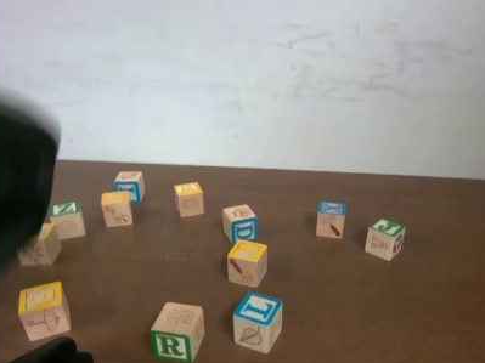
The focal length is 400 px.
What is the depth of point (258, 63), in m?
0.55
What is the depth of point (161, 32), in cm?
53.8
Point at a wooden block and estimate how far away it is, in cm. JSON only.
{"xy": [178, 327], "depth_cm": 28.8}
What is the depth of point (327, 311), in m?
0.35
